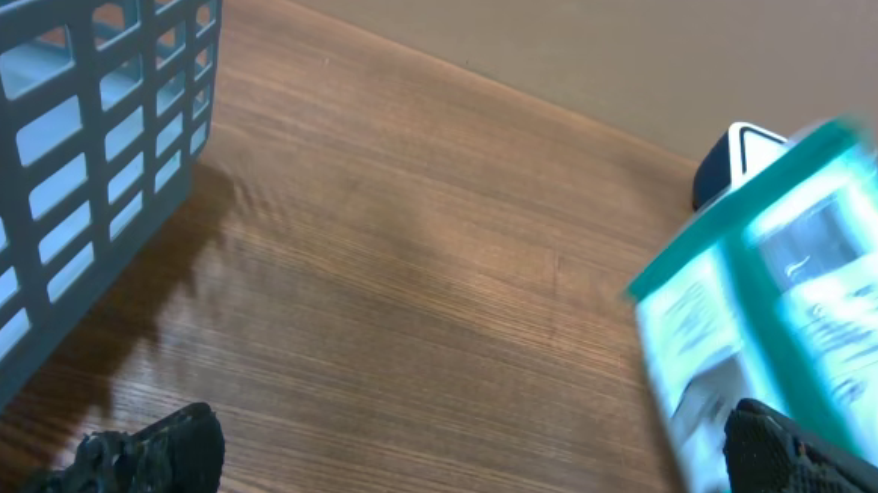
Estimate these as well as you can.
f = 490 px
Pushing the basket at pixel <104, 45> leftward: does that bring it nearer the image centre?
No

If a vertical line through the gripper splits the frame and I delete the piece lacking the large green package at pixel <795, 294>, is it the left or right piece that gets deleted?
Left

From the camera's view, if the gripper moved a little rightward, would the space between it and the large green package at pixel <795, 294> get smaller or larger?
Smaller

